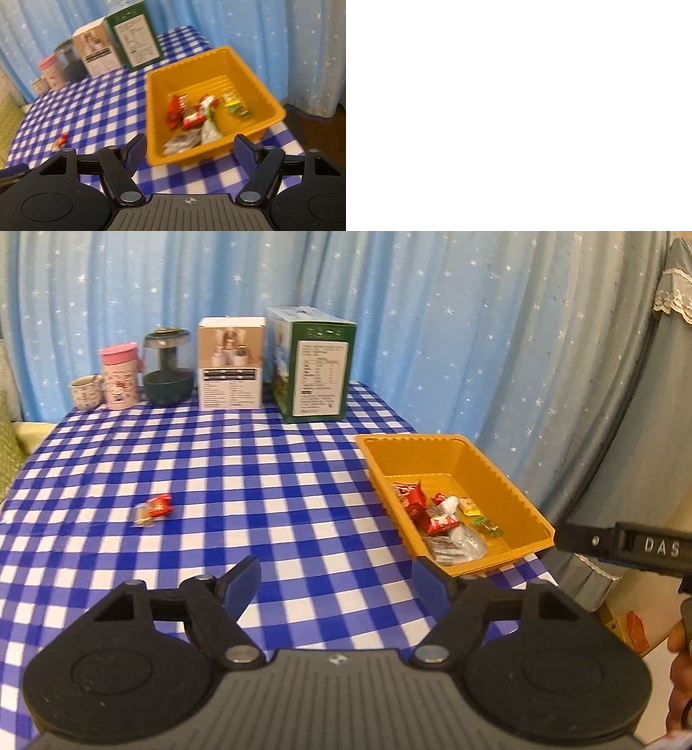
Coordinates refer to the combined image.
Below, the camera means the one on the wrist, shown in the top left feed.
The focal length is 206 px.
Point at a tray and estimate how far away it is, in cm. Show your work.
Position in the image: (256, 80)
Endpoints: (146, 127), (264, 85)
Size in pixels = sqrt((264 - 146)**2 + (127 - 85)**2) = 125 px
Actual size ~ 21.5 cm
Distance = focal length * actual size / size in pixels = 206 * 21.5 / 125 = 35.4 cm
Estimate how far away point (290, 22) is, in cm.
87.7
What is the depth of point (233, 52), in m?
0.453
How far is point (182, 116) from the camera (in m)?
0.393
